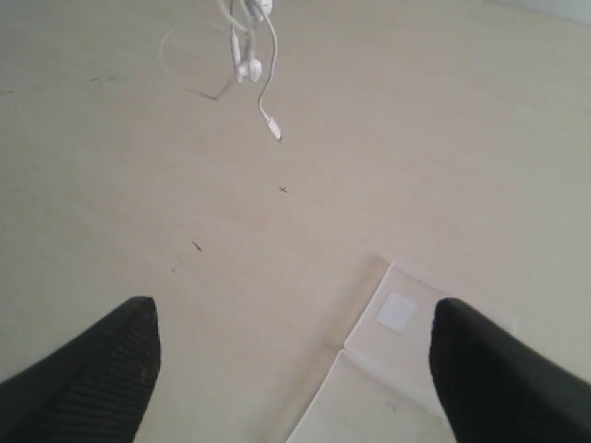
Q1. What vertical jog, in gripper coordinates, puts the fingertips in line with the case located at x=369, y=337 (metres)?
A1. down 0.169 metres

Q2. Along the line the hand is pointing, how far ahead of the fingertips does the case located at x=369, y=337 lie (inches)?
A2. about 8.8 inches

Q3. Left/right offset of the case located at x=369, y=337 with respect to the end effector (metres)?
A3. right 0.065 metres

